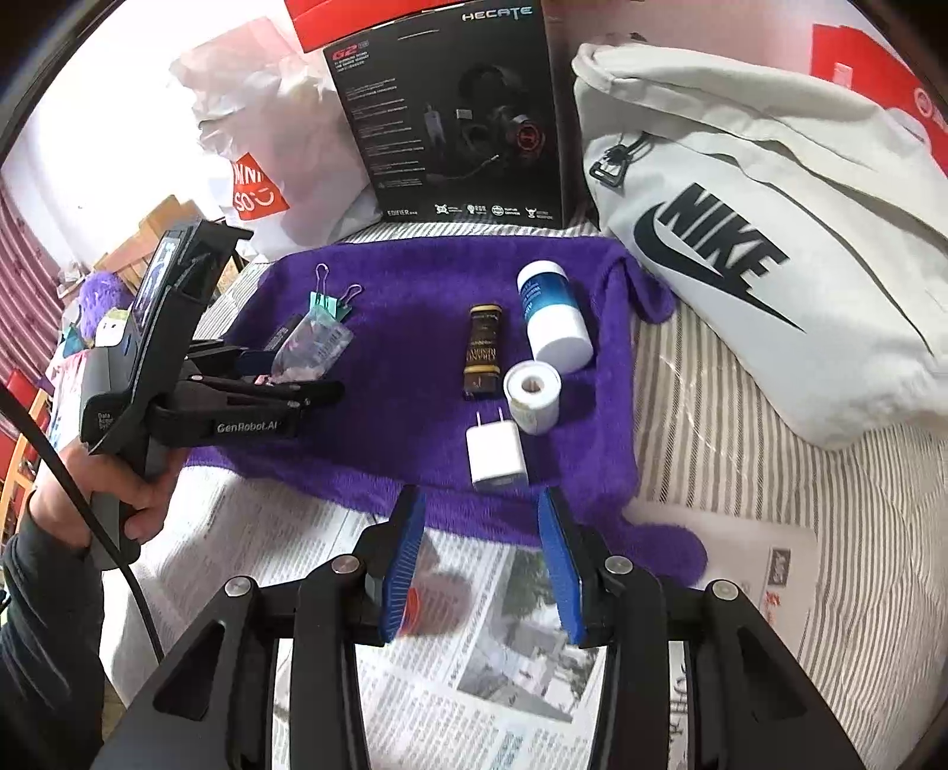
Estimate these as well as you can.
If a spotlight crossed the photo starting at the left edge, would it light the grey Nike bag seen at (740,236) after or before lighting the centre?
after

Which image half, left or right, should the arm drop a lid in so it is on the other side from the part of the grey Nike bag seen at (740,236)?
left

